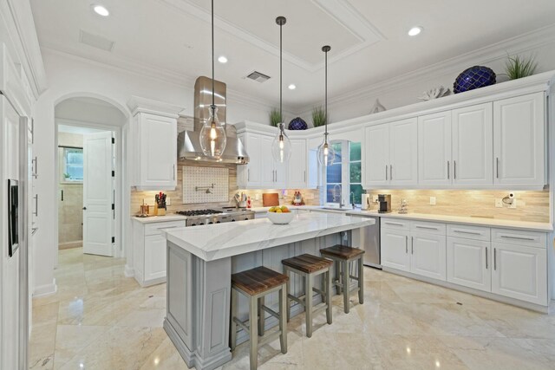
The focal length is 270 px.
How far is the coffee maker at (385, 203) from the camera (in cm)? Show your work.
Edge pixels: (384, 193), (384, 212)
Actual size ~ 30.8 cm
Apparent size = 212 - 193 = 19 px
Distance from the camera = focal length * actual size / apparent size = 270 * 30.8 / 19 = 437.7 cm
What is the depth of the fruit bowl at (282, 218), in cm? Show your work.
Edge pixels: (267, 216), (294, 216)
Actual size ~ 28.3 cm
Apparent size = 294 - 267 = 27 px
Distance from the camera = focal length * actual size / apparent size = 270 * 28.3 / 27 = 283.0 cm
